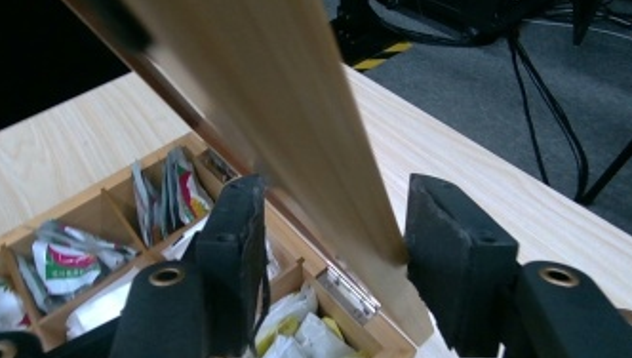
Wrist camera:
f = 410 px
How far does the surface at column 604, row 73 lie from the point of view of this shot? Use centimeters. 148 cm
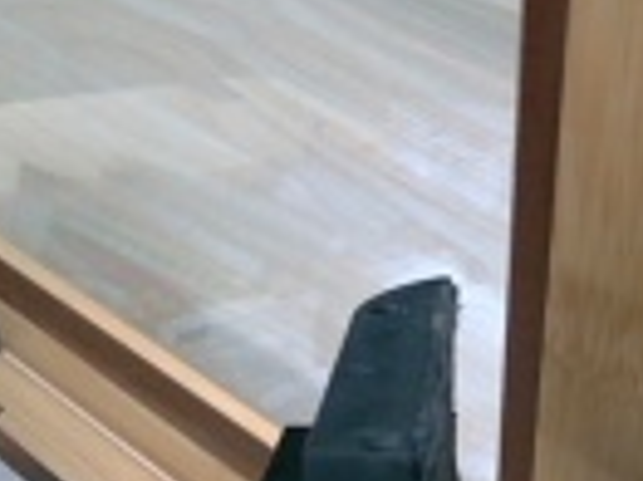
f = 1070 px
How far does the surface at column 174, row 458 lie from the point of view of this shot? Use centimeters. 21 cm
